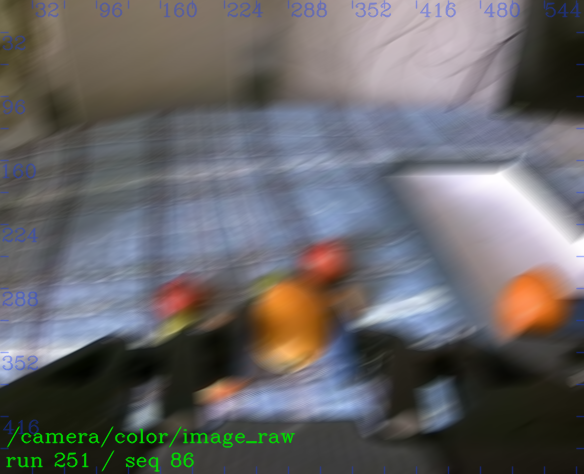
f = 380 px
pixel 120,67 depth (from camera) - 501 mm
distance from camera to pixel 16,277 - 284 mm
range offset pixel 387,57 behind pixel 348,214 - 268 mm
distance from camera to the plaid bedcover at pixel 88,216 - 352 mm
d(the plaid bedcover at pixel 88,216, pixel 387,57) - 562 mm
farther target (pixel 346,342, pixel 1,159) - pixel 1,159
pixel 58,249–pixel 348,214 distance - 280 mm
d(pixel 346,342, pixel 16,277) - 319 mm
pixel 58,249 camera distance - 315 mm
